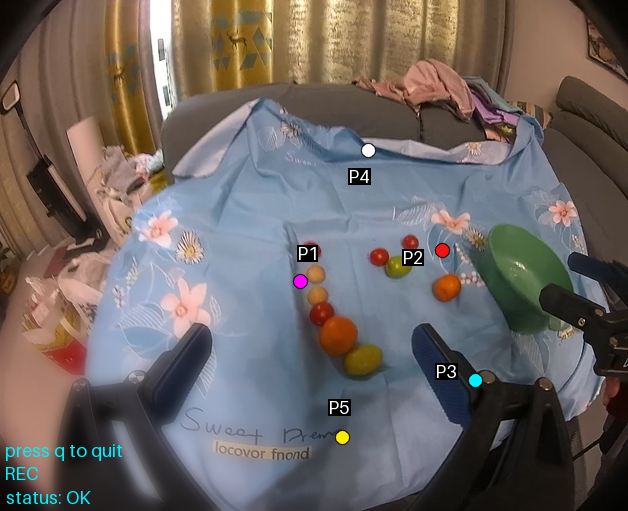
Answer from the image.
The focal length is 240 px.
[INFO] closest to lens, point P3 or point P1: Point P3
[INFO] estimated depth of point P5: 18.2 centimetres
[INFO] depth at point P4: 60.9 centimetres
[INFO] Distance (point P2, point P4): 37.9 centimetres
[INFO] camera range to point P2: 36.8 centimetres
